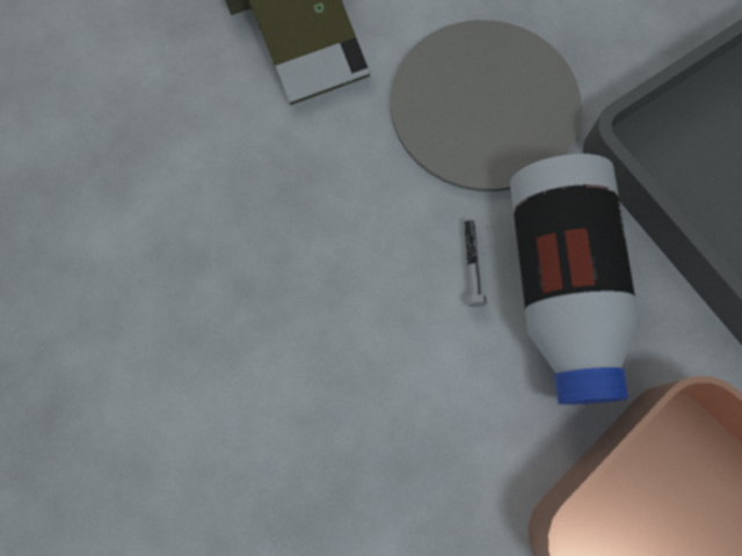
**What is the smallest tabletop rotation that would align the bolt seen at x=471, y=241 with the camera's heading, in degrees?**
0

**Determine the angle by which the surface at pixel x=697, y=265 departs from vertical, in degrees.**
0

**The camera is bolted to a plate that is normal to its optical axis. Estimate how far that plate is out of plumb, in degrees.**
74

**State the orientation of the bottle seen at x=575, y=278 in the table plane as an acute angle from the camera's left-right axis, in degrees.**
87

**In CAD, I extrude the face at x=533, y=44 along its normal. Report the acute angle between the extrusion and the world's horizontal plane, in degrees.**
90

